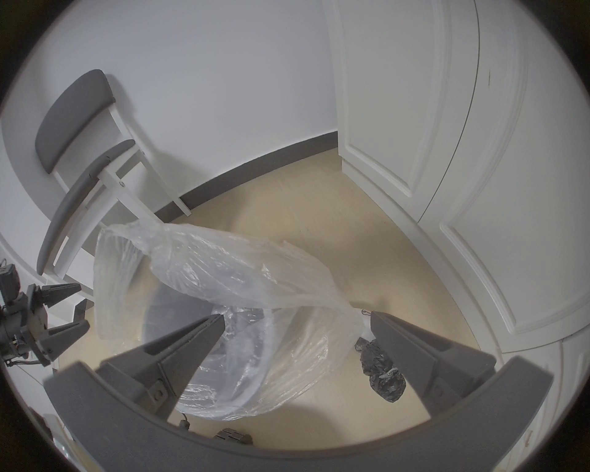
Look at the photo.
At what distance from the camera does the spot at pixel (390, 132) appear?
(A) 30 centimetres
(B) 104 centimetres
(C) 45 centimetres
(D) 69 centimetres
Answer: A
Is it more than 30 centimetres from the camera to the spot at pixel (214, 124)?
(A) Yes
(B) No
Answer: A
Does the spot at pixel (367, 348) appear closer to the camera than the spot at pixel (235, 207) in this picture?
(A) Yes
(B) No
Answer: A
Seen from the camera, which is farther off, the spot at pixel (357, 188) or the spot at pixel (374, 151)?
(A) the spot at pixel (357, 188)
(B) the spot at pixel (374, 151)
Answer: A
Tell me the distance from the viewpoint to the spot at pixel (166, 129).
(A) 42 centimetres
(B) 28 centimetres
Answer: A
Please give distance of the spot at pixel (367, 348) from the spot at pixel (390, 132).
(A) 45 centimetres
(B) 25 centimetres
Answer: A
